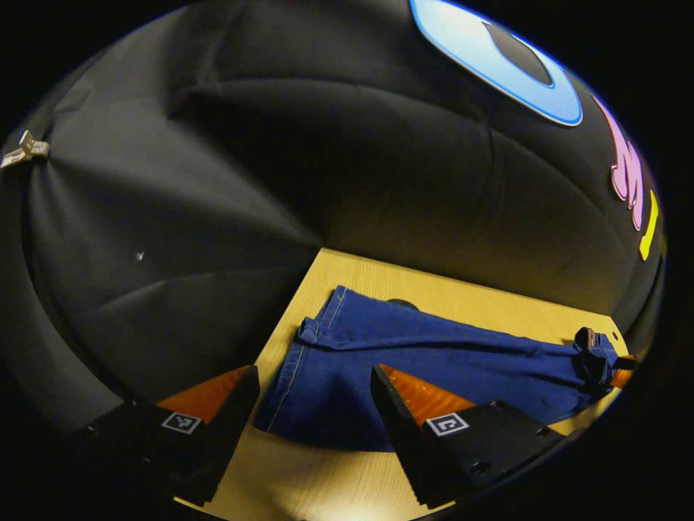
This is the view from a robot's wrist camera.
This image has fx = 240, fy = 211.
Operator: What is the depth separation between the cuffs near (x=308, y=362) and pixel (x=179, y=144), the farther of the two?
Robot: 1.3 inches
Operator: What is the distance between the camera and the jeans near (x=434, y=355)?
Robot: 9.1 inches
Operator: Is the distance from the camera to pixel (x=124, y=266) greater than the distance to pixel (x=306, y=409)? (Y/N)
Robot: Y
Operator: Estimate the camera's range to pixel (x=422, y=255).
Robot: 15.2 inches
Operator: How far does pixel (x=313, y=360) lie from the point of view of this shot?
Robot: 7.8 inches
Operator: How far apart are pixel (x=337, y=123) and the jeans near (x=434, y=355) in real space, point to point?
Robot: 12.9 inches
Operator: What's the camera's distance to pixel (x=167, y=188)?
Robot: 9.6 inches
